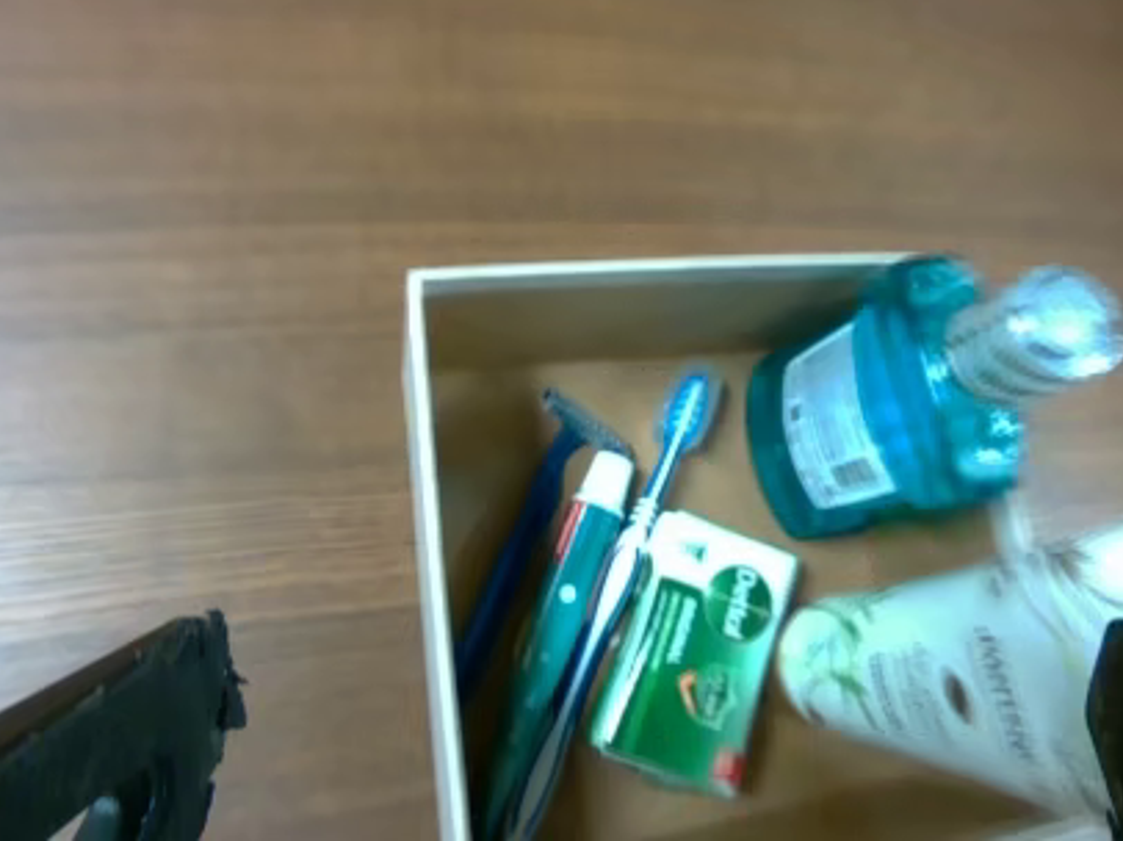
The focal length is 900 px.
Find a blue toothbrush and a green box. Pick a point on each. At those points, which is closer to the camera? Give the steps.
Blue toothbrush: at (670, 444), depth: about 36.2 cm
Green box: at (692, 659), depth: about 31.9 cm
Depths: 31.9 < 36.2
Closer: green box
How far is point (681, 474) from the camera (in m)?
0.372
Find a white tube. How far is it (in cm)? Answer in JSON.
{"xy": [1013, 673], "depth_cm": 21.3}
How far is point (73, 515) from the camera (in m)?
0.305
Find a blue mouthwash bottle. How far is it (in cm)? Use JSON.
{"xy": [889, 410], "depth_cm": 28.1}
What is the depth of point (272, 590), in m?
0.316
